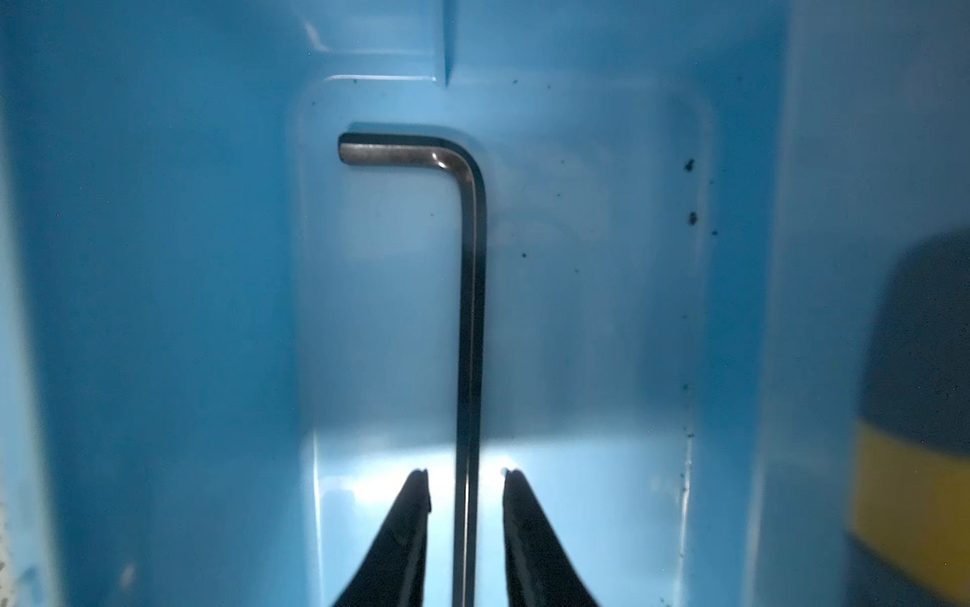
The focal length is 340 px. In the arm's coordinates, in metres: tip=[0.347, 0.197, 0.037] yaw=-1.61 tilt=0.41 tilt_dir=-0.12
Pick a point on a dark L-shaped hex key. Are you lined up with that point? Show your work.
Dark L-shaped hex key: pixel (470, 315)
Where the gripper would land: (461, 442)
Gap right in the picture ≈ 0.002 m
Gap up in the picture ≈ 0.043 m
Picture right, in the arm's axes = (cos(yaw), sin(yaw)) = (cos(-1.61), sin(-1.61)) = (-0.039, -0.999)
Picture up, in the arm's axes = (-sin(yaw), cos(yaw)) = (0.999, -0.039)
Move = gap right × picture right + gap up × picture up = 0.002 × (-0.039, -0.999) + 0.043 × (0.999, -0.039) = (0.043, -0.004) m
Goal = tip + move = (0.347, 0.197) + (0.043, -0.004) = (0.390, 0.193) m
Length of the move = √(0.043² + (-0.004)²) = 0.043 m
Lined up (within 0.02 m)? 0.043 ≥ 0.02, so no
